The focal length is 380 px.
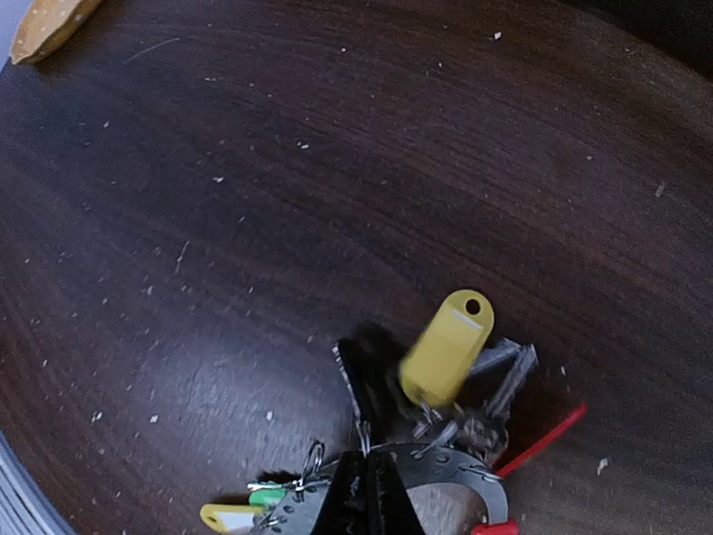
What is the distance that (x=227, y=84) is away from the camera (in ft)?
0.616

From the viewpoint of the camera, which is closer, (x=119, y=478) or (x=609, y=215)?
(x=609, y=215)

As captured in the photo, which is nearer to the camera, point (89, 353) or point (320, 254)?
point (320, 254)

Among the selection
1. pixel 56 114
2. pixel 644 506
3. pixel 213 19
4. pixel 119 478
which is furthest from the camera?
pixel 56 114

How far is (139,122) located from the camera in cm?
20.0

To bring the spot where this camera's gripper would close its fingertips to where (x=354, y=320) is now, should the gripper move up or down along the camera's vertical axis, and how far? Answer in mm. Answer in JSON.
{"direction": "up", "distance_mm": 32}

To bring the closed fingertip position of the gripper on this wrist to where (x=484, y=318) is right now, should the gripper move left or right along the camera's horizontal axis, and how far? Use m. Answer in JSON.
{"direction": "right", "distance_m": 0.045}

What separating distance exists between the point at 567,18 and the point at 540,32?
22mm

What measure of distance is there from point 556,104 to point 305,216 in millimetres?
127

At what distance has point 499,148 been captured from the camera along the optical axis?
0.151 meters

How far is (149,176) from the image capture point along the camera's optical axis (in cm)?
19.1

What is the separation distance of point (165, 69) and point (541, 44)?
0.740ft

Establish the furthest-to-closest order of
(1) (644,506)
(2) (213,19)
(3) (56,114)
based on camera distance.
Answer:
(3) (56,114) → (2) (213,19) → (1) (644,506)

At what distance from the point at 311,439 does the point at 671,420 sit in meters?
0.162

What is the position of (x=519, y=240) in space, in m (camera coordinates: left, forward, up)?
(-0.064, 0.144, 0.010)

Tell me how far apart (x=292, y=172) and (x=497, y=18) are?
133 mm

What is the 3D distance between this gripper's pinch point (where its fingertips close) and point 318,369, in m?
0.067

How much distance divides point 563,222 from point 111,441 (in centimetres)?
26.5

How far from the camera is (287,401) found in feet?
0.511

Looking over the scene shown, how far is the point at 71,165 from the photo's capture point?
0.214 m

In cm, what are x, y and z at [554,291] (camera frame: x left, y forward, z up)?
(-7.7, 13.8, -1.1)

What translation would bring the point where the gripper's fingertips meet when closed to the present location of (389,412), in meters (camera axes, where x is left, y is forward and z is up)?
(-0.010, 0.053, -0.005)

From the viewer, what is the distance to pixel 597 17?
147 mm

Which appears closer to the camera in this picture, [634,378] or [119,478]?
[634,378]

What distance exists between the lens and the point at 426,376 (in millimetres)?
133

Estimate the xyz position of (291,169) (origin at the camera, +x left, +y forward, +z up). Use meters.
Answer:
(0.033, 0.170, 0.044)

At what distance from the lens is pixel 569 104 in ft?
0.479
